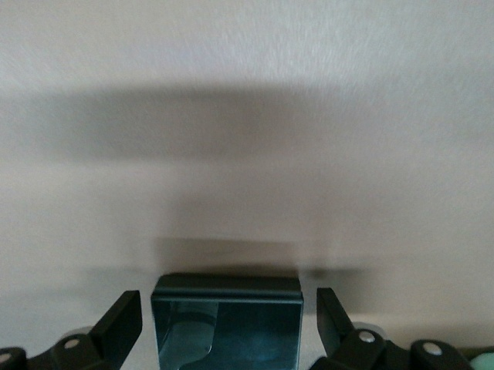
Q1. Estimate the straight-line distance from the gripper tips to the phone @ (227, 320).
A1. 2.7 centimetres

